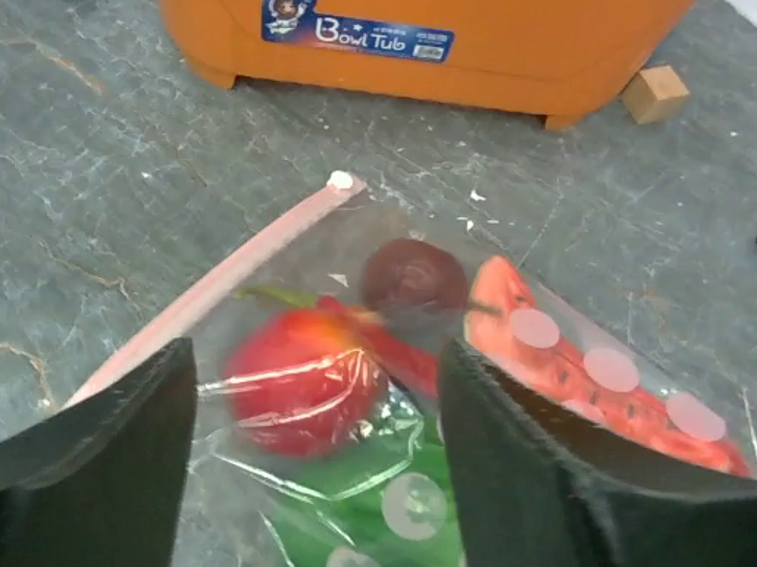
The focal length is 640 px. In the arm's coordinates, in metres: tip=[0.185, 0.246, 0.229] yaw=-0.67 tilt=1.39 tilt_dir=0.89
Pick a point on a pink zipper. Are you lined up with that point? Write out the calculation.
Pink zipper: at (228, 275)
Where the gripper would land, going straight down: (279, 503)
Offset right in the picture ~ -0.035 m
Offset up in the picture ~ 0.113 m
Picture right, in the arm's axes = (cos(yaw), sin(yaw)) = (cos(-0.67), sin(-0.67)) = (0.784, -0.621)
Picture up, in the arm's axes = (-sin(yaw), cos(yaw)) = (0.621, 0.784)
Move = offset right * picture right + offset up * picture up = -0.035 * (0.784, -0.621) + 0.113 * (0.621, 0.784) = (0.043, 0.110) m
Target = tip + move = (0.185, 0.246) + (0.043, 0.110) = (0.228, 0.356) m
Distance to move = sqrt(0.043**2 + 0.110**2) = 0.118 m
Lined up (within 0.02 m)? 0.118 >= 0.02, so no
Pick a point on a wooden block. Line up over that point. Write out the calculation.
Wooden block: at (653, 99)
Where the gripper would land, going straight down: (279, 503)
Offset right in the picture ~ 0.267 m
Offset up in the picture ~ 0.288 m
Picture right, in the arm's axes = (cos(yaw), sin(yaw)) = (cos(-0.67), sin(-0.67)) = (0.784, -0.621)
Picture up, in the arm's axes = (-sin(yaw), cos(yaw)) = (0.621, 0.784)
Move = offset right * picture right + offset up * picture up = 0.267 * (0.784, -0.621) + 0.288 * (0.621, 0.784) = (0.388, 0.060) m
Target = tip + move = (0.185, 0.246) + (0.388, 0.060) = (0.573, 0.306) m
Distance to move = sqrt(0.388**2 + 0.060**2) = 0.393 m
Lined up before moving (within 0.02 m)? 0.393 >= 0.02, so no
